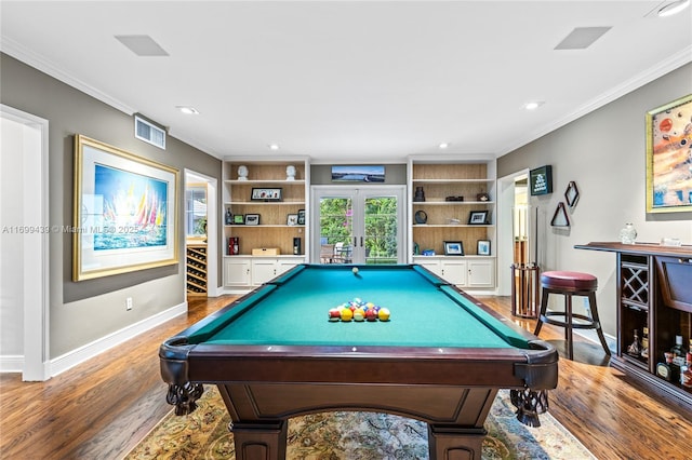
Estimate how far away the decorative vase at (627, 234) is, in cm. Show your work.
Endpoints: (628, 222), (628, 244)
True span ≈ 17.5 cm
Apparent span = 244 - 222 = 22 px
Focal length ≈ 320 px
Distance from the camera = focal length × true span / apparent span = 320 × 17.5 / 22 = 254.5 cm
